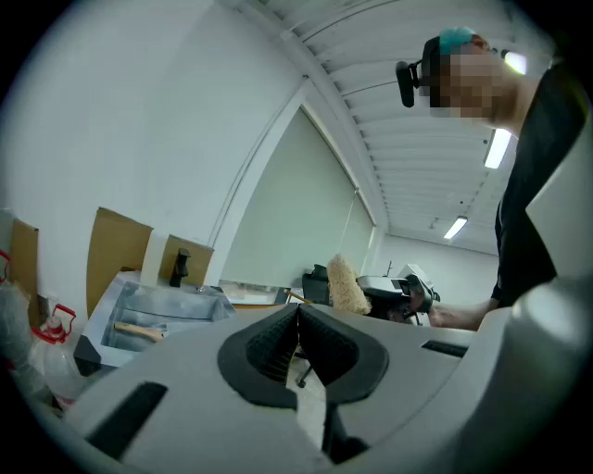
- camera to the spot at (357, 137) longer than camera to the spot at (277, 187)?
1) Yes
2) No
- 1
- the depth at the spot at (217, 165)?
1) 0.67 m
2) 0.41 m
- 1
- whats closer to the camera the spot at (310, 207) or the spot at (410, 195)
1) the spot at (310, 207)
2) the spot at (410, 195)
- 1
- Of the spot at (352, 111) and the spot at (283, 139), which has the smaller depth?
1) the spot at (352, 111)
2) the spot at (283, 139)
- 2
